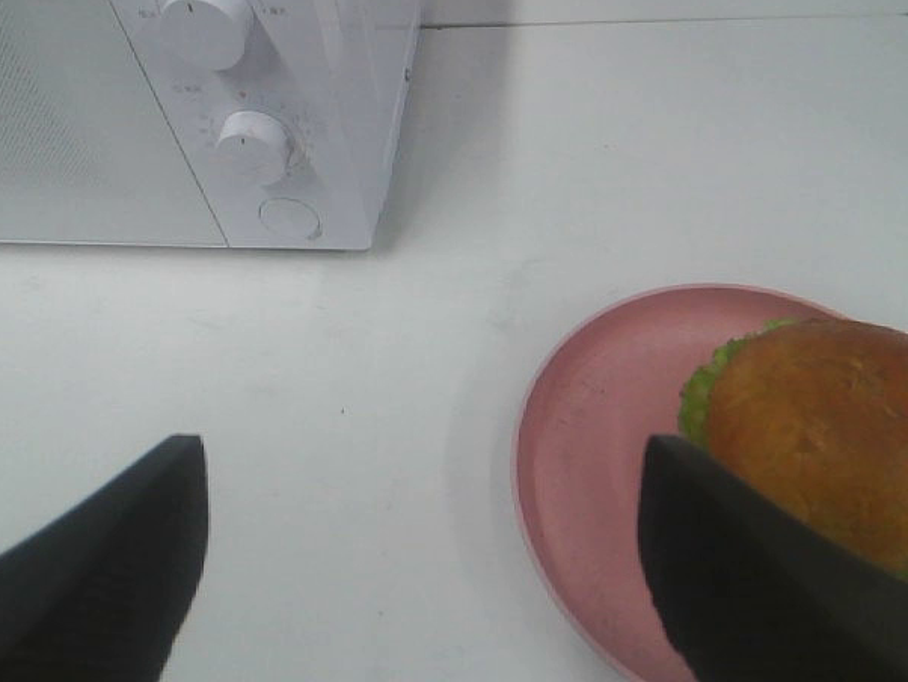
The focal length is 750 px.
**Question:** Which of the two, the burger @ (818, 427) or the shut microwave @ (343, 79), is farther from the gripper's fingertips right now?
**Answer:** shut microwave

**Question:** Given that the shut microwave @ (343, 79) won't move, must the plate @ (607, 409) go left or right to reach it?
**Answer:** left

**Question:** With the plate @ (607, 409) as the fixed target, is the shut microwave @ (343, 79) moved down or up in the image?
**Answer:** down

